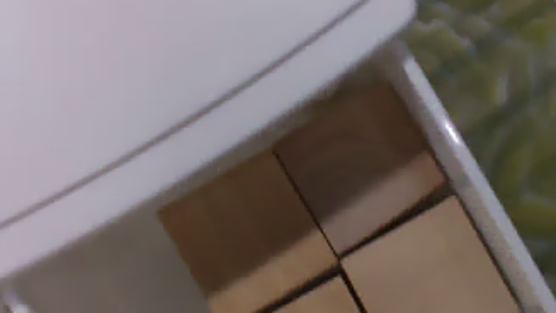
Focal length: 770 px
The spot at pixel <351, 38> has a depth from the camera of 24.2 cm.
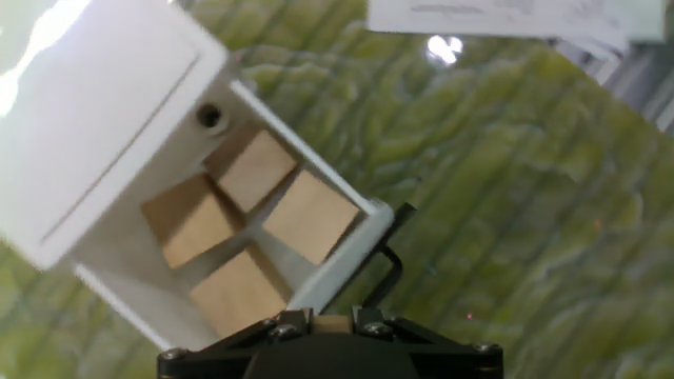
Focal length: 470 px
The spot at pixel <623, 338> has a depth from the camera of 48.0 cm.
